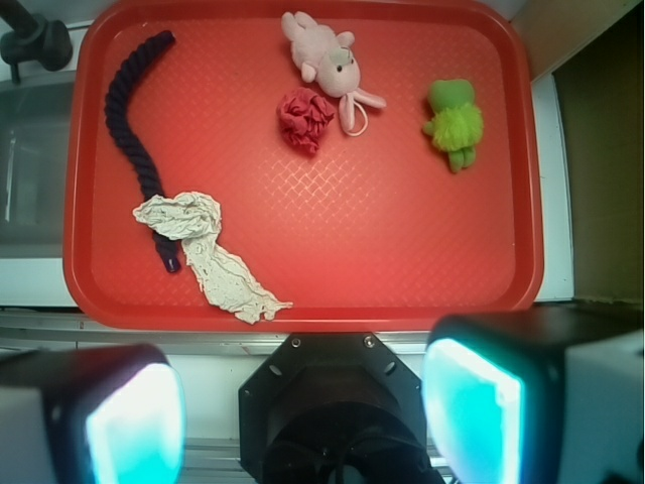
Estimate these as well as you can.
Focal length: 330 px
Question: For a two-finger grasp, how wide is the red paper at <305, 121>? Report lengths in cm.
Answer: roughly 4.3 cm

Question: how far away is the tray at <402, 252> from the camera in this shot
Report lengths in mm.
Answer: roughly 288 mm

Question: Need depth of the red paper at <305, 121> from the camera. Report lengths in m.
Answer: roughly 0.256 m

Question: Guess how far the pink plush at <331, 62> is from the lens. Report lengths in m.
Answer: roughly 0.266 m

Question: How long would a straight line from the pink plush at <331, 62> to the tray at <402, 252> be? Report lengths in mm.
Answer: roughly 170 mm

